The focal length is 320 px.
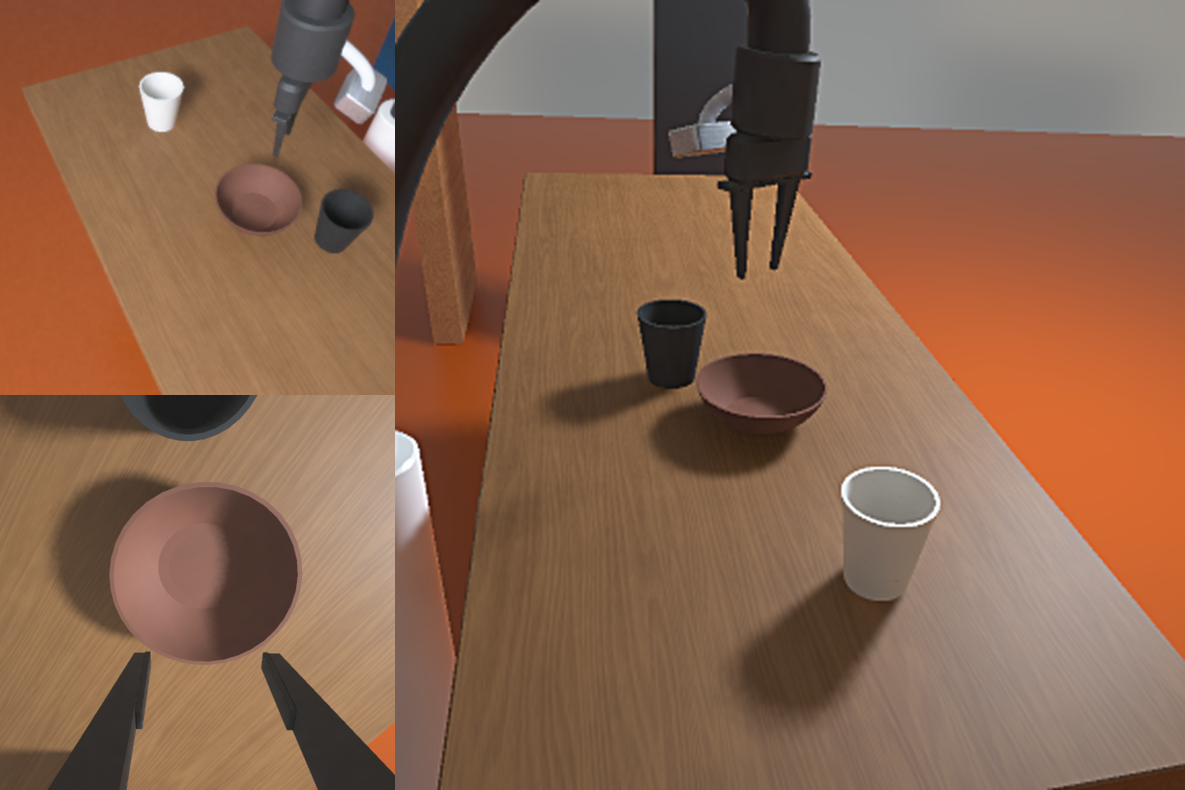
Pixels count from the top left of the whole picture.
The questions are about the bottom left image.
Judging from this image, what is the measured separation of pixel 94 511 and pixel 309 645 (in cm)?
21.4

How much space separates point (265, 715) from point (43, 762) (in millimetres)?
239

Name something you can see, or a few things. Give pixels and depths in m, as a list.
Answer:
- bowl [205,573]: 0.260 m

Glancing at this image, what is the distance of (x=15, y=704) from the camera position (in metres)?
0.306

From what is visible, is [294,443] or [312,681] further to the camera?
[312,681]

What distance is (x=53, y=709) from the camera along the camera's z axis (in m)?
0.309

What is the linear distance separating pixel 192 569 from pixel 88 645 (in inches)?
4.67

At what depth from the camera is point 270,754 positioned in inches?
13.14

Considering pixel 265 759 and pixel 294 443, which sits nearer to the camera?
pixel 294 443

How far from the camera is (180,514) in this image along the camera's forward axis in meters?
0.234

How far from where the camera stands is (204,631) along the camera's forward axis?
26.4 centimetres

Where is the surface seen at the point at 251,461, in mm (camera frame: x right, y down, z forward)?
(39, -94, 236)

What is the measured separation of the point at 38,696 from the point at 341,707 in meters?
0.291

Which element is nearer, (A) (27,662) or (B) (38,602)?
(B) (38,602)

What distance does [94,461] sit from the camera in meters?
0.232

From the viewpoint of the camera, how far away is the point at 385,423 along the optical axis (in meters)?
0.231

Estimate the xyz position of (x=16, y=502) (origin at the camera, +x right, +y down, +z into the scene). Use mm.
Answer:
(-140, -70, 240)

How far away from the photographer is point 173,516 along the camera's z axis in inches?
9.18
